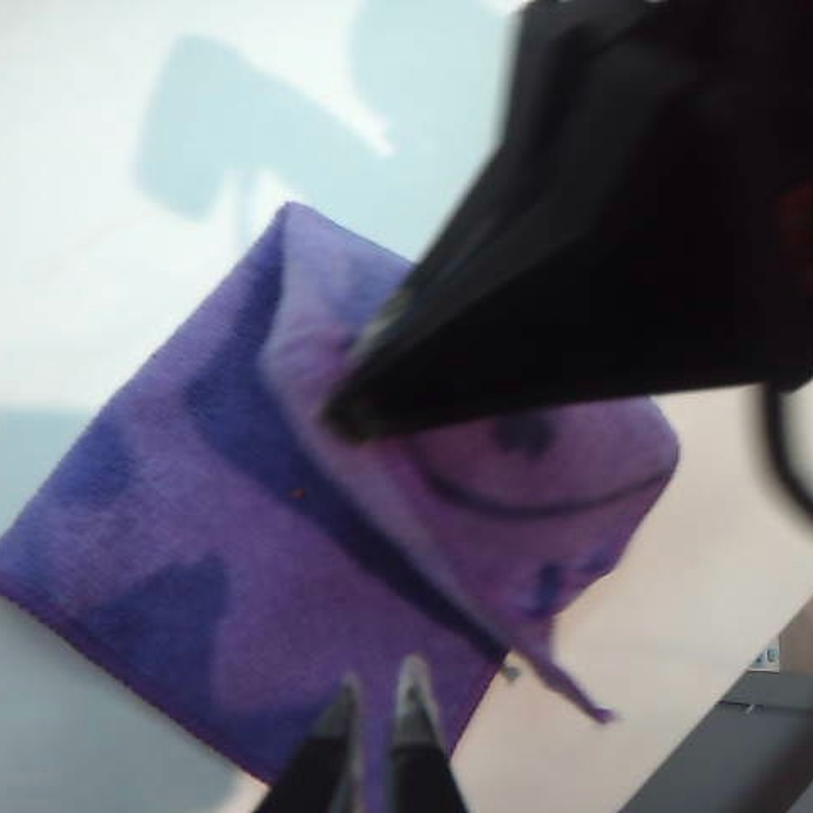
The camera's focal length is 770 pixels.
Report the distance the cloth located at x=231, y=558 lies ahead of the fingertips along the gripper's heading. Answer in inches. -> 4.7
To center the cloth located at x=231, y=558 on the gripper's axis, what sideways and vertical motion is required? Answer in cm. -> 6.1 left, 7.6 down
